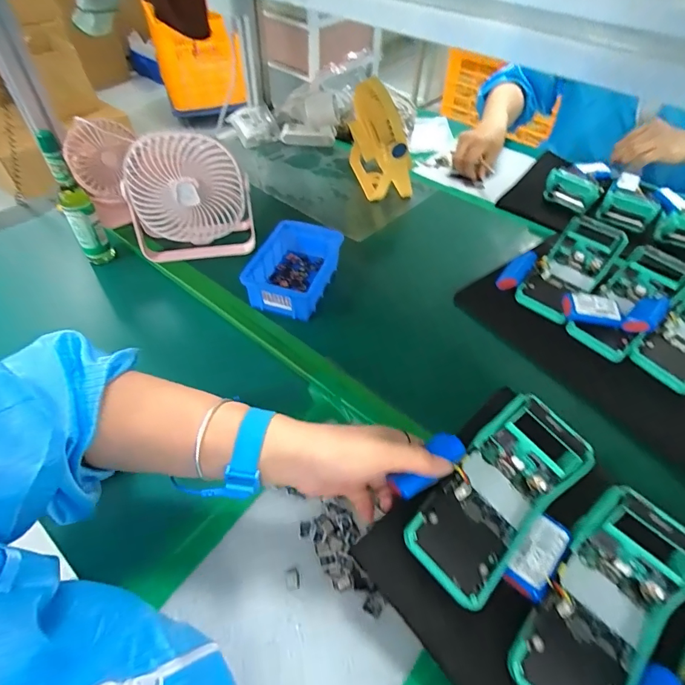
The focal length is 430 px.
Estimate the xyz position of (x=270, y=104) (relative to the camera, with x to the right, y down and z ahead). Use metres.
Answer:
(-0.153, -0.502, 0.907)

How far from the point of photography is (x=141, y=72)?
2.332 m

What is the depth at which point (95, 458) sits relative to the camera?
33.3 centimetres

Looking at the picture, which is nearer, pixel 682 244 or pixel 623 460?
pixel 623 460

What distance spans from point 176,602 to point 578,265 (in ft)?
2.128

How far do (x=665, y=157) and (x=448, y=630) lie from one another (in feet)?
2.771

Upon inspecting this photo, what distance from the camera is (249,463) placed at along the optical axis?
32.4cm

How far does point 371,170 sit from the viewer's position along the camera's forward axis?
823mm

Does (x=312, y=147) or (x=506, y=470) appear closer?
(x=506, y=470)

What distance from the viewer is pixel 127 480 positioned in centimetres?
43.4

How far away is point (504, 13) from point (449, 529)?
34.3 centimetres

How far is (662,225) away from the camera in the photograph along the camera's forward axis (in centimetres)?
69.3

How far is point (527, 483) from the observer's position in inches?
15.35

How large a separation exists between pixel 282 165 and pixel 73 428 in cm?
65.8

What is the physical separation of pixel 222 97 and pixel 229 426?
232.2 centimetres

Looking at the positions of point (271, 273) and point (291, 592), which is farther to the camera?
point (271, 273)

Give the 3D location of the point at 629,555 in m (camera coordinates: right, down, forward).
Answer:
(0.232, 0.173, 0.348)

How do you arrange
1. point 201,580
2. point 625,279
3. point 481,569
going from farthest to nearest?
point 625,279 > point 201,580 > point 481,569

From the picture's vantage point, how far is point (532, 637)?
321 millimetres

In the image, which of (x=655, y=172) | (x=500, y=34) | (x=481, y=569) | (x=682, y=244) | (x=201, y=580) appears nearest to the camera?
(x=500, y=34)

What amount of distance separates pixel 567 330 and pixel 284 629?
46.2 centimetres

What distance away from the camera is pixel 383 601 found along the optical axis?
0.367 metres

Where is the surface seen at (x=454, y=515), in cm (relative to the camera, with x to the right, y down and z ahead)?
(9.3, 14.3, 35.6)
